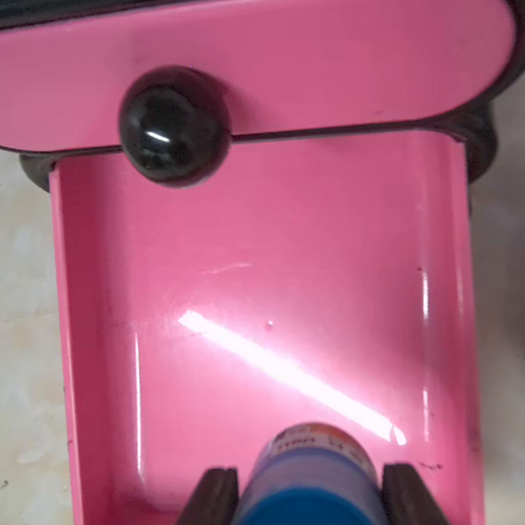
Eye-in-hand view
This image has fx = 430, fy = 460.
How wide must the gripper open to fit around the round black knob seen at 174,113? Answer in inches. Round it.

approximately 1 inch

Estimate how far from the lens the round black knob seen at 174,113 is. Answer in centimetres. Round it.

approximately 11 centimetres

